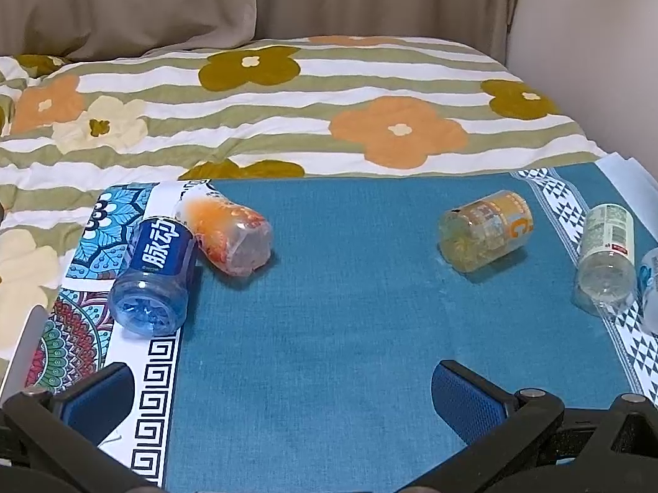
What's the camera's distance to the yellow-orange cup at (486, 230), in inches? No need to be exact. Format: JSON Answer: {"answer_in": 15}
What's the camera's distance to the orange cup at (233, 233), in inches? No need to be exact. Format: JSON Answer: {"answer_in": 15}
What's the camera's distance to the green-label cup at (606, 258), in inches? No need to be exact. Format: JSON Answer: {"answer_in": 14}
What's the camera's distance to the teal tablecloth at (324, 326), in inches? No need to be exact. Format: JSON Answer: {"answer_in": 15}
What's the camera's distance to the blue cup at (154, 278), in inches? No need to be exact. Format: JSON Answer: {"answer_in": 14}
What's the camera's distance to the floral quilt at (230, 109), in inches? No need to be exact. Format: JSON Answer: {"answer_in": 40}
